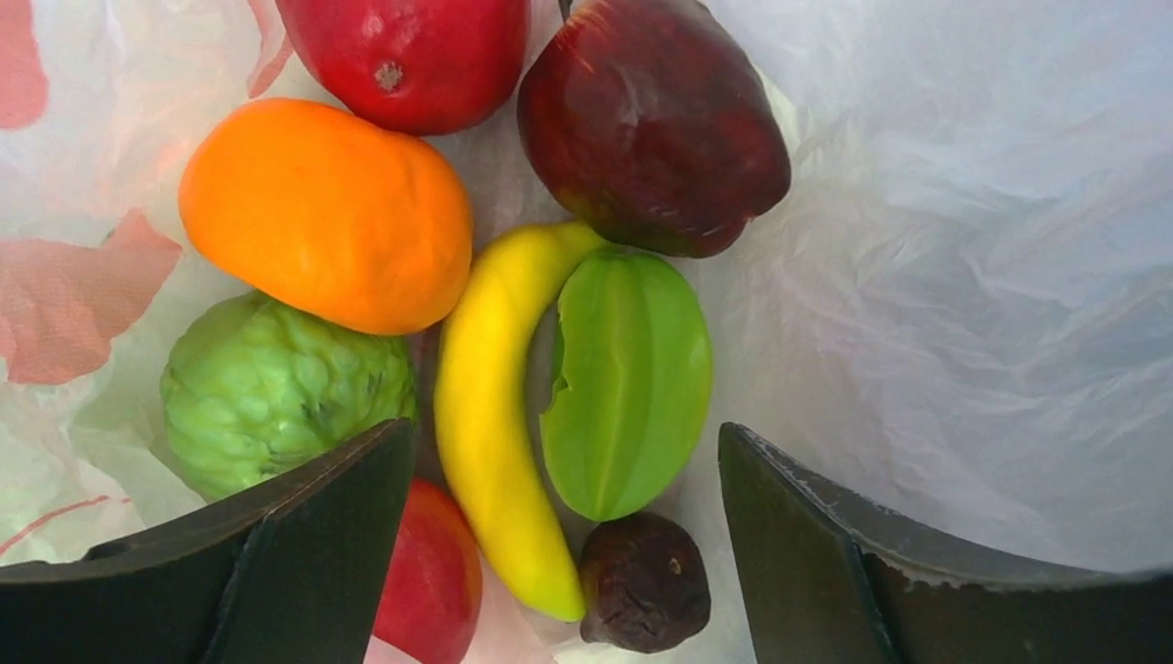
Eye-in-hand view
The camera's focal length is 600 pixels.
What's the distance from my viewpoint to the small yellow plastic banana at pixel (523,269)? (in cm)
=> 20.0
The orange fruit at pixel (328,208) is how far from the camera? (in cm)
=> 15.4
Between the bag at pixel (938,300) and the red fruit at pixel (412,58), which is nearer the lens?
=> red fruit
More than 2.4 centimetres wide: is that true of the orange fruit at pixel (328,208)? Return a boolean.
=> True
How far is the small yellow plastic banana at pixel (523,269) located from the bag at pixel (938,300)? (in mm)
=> 160
